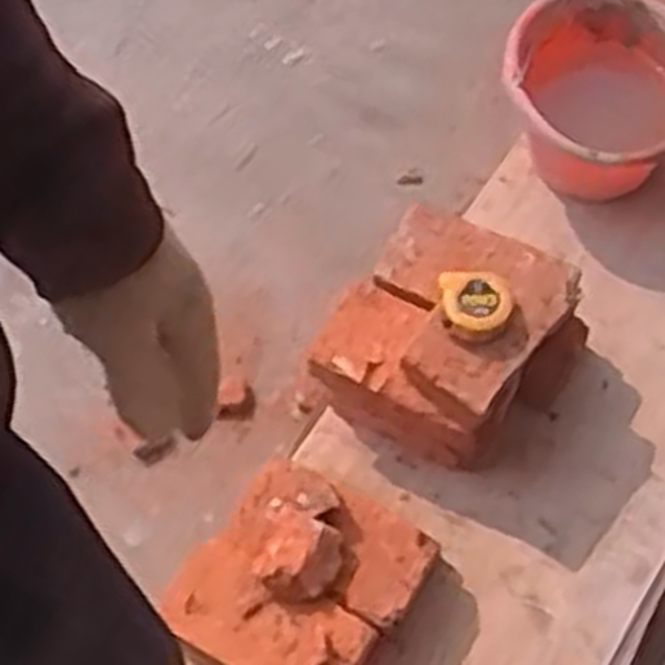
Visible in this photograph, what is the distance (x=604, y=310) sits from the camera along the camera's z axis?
1348 millimetres

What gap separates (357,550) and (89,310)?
0.66m

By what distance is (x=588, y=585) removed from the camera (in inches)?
47.69

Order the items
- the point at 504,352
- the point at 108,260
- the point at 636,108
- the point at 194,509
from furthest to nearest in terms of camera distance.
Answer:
1. the point at 194,509
2. the point at 636,108
3. the point at 504,352
4. the point at 108,260

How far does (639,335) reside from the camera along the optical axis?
4.352 ft

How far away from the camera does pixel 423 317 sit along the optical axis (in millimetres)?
1185

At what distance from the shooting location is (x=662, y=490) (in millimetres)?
1245

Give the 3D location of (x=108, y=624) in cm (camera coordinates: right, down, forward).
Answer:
(-12.1, 16.0, 67.6)

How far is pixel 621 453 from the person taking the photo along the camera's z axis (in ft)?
4.19

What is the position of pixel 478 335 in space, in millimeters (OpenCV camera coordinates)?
(137, 3, 1109)

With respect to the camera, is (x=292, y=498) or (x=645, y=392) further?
(x=645, y=392)

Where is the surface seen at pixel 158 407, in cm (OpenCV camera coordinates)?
(-8.2, 3.6, 58.4)

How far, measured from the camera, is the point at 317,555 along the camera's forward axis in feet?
3.70

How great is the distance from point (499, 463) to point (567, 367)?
12.7cm

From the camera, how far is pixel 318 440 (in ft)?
4.34

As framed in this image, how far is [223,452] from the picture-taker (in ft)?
8.88

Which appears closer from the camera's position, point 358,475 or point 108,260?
point 108,260

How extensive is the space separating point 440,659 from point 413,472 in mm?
199

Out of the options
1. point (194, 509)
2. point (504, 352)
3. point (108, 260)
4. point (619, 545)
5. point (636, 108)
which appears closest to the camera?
point (108, 260)

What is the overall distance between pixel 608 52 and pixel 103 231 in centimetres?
102.9

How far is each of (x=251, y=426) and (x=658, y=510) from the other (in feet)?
5.25

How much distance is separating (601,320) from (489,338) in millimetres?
285
